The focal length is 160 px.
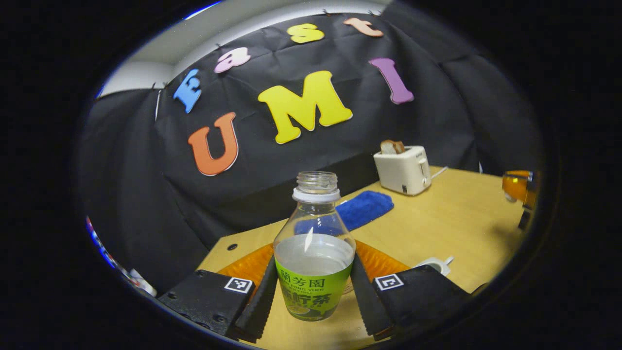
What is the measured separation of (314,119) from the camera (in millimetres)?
546

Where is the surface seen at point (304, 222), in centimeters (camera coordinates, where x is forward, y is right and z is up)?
(9.9, -0.4, -3.5)

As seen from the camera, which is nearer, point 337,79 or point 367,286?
point 367,286

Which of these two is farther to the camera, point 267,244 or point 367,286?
point 267,244

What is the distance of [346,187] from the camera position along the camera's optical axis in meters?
0.612

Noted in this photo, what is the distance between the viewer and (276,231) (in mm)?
530

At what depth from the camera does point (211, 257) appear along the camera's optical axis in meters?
0.419

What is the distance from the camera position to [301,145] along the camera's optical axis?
0.559 metres

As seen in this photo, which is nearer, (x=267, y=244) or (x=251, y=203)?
(x=267, y=244)

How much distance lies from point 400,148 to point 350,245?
0.476m

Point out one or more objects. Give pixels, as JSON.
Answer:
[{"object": "water bottle", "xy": [314, 253]}]

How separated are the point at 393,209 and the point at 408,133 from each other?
40.3 centimetres

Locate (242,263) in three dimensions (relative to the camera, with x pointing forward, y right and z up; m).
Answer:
(0.091, -0.051, -0.075)

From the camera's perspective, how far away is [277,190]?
0.583 metres

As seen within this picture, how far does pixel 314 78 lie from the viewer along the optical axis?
513mm

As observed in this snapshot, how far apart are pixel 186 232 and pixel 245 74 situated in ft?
2.948

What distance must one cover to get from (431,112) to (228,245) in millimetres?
1101

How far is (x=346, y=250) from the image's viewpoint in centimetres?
9.3
